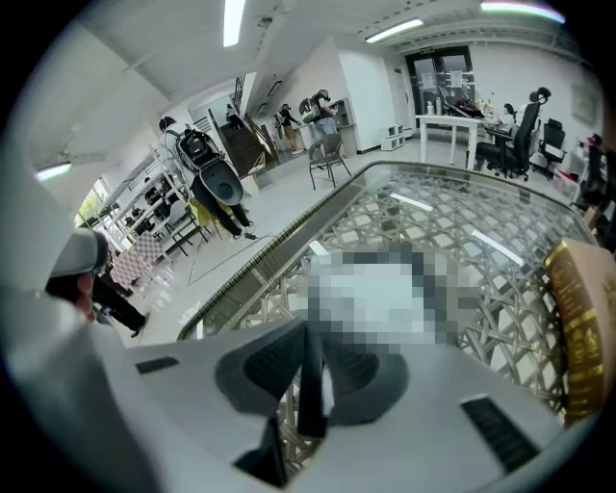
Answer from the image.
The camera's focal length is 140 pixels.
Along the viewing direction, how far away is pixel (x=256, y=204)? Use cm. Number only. 244.3
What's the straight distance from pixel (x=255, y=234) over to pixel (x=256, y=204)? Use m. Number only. 1.040
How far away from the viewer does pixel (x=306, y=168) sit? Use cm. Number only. 320.1
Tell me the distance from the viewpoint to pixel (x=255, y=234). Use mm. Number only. 1660
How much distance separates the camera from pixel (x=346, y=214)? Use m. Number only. 0.250
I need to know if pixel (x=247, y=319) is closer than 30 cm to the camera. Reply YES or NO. YES
